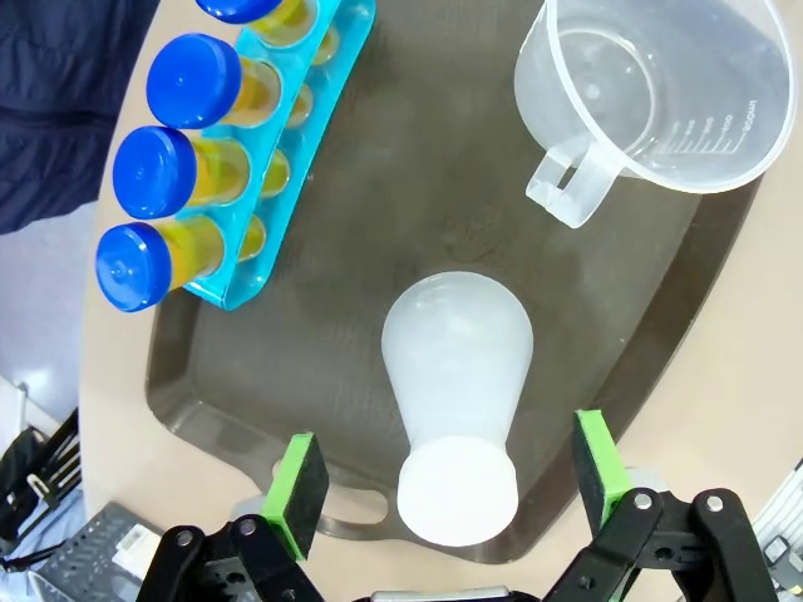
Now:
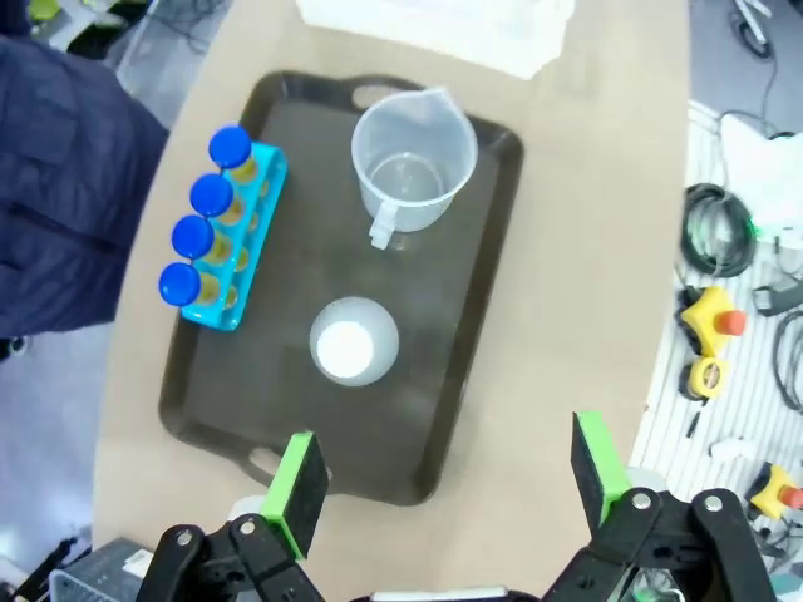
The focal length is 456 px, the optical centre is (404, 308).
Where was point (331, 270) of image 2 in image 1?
[439, 211]
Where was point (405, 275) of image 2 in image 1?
[567, 243]
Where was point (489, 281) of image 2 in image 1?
[701, 295]
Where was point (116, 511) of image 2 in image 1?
[108, 476]
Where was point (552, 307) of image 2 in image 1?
[753, 334]
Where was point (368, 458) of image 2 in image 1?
hidden
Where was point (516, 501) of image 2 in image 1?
hidden
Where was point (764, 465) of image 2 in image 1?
out of view
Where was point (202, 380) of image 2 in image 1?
[210, 352]
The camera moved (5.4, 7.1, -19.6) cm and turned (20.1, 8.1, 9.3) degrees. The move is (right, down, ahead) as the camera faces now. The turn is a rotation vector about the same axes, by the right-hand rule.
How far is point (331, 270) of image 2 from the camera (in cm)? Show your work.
Match in image 1: (439, 211)
Lens distortion: small
With the camera's turn undone = (439, 211) rotated by (-20.1, -8.1, -9.3) degrees = (371, 373)
Shift in y = 373 − 270 = 103 px
Pixels from centre = 373 − 308 = 65 px
Depth = (focal length × move down − pixels from centre × move ahead) ÷ shift = (456 × 7.1 − 65 × (-19.6)) ÷ 103 = (3237.6 − (-1274)) ÷ 103 = 4511.6 ÷ 103 = 43.8 cm
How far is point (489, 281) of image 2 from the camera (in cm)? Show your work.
Match in image 1: (701, 295)
Lens distortion: too large to triangulate
Depth ≈ 42.3 cm
